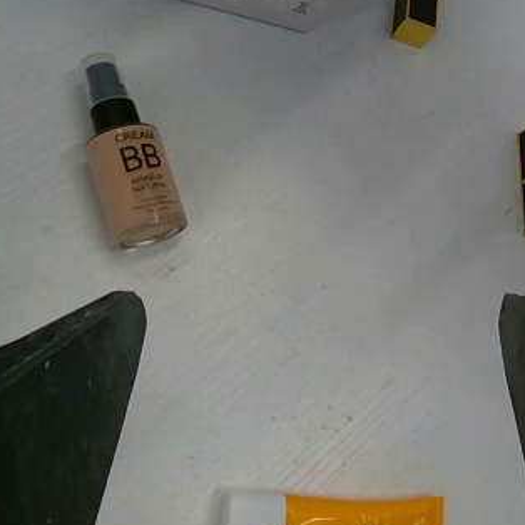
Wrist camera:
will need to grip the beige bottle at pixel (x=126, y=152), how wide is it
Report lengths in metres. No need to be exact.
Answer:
The beige bottle at pixel (x=126, y=152): about 0.03 metres.
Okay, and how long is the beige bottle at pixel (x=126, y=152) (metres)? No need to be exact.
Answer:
Around 0.10 metres, longest side.
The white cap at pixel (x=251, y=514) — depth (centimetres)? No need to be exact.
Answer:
30 centimetres, roughly.
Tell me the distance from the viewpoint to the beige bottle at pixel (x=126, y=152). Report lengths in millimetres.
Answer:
Estimated at 307 millimetres.
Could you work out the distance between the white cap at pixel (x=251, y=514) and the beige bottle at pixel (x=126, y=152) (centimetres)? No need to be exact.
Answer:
~18 centimetres
